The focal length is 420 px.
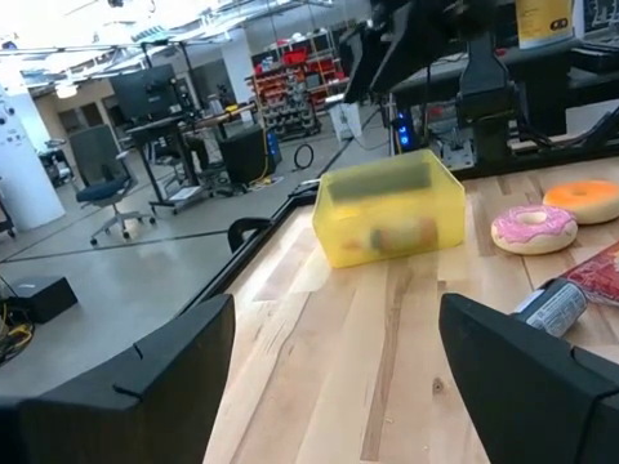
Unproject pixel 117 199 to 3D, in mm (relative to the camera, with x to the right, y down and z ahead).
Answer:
(-2024, -346, 4356)

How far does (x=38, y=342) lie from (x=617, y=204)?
10.155 feet

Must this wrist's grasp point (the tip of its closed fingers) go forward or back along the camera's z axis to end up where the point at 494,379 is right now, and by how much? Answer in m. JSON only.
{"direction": "back", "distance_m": 0.027}

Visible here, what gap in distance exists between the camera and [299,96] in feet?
18.417

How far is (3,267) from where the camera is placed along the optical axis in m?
4.465

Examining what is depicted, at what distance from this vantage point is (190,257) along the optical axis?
3.317 meters

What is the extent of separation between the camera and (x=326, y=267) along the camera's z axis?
21.62 inches

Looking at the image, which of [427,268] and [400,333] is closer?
[400,333]

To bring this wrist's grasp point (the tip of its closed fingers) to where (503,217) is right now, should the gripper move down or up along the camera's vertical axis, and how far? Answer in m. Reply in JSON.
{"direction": "up", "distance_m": 0.037}

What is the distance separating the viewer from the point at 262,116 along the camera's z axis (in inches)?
198.59

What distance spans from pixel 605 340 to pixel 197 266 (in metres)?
2.993

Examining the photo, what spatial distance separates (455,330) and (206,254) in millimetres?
3292

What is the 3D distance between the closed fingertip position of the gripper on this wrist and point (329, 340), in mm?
301

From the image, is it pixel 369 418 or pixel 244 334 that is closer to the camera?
pixel 369 418

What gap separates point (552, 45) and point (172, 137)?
14.652 feet

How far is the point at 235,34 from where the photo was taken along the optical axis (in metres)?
5.400

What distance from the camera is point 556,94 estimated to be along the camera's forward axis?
960mm

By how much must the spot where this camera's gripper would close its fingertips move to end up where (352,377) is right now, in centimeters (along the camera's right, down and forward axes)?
(2.7, 10.0, 23.5)

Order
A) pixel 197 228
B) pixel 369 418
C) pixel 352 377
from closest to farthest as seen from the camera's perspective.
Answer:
1. pixel 369 418
2. pixel 352 377
3. pixel 197 228

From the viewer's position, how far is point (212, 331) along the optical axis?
86 millimetres

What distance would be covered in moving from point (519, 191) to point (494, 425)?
599mm

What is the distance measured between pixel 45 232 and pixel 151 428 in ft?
20.785

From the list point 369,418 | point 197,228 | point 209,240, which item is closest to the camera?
point 369,418

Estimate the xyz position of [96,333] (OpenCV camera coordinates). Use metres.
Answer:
(-1.317, 0.624, 2.528)

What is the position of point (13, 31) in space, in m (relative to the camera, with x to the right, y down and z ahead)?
(-3.564, -2.412, 4.921)

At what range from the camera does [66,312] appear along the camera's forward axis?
2936 mm

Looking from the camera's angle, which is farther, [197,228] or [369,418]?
[197,228]
